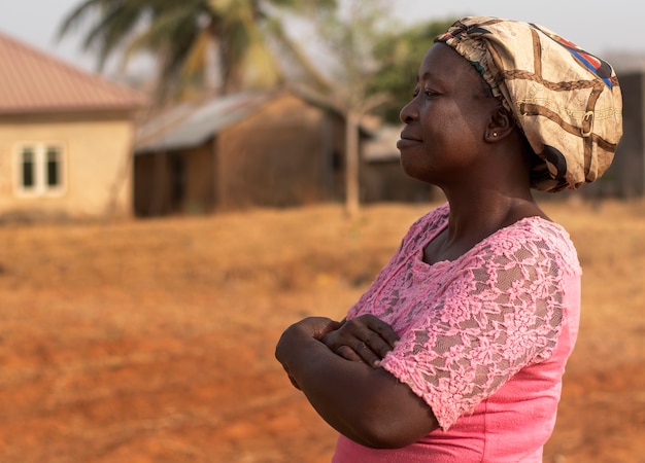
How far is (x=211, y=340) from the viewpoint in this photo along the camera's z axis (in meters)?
8.41

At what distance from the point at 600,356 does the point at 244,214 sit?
449 inches

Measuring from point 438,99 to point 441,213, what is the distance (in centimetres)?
37

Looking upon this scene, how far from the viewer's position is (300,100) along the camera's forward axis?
22750 mm

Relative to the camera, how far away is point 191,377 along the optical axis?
7105 mm

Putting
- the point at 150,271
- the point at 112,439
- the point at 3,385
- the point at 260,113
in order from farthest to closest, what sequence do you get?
the point at 260,113 → the point at 150,271 → the point at 3,385 → the point at 112,439

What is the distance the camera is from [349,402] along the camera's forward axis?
4.83 feet

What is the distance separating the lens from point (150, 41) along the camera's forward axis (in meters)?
25.2

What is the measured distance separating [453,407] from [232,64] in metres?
26.7

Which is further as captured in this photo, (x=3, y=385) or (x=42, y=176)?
(x=42, y=176)

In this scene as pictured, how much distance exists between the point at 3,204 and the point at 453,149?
58.7ft

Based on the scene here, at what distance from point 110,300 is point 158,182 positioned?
14.3m

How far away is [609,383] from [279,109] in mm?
16563

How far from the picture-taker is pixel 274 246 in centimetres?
1399

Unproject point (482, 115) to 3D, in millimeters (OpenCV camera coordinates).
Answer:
(283, -205, 1618)

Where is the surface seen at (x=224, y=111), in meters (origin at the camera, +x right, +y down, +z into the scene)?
(-2.52, -3.08, 23.48)

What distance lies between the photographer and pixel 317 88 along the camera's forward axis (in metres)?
26.5

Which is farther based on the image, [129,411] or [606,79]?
[129,411]

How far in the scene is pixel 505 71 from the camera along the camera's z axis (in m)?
1.54

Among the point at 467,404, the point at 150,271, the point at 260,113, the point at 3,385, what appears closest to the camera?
the point at 467,404

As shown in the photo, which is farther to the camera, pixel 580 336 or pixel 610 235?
pixel 610 235

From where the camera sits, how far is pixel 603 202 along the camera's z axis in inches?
791

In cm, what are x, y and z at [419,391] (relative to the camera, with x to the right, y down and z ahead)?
(15, 25, 143)
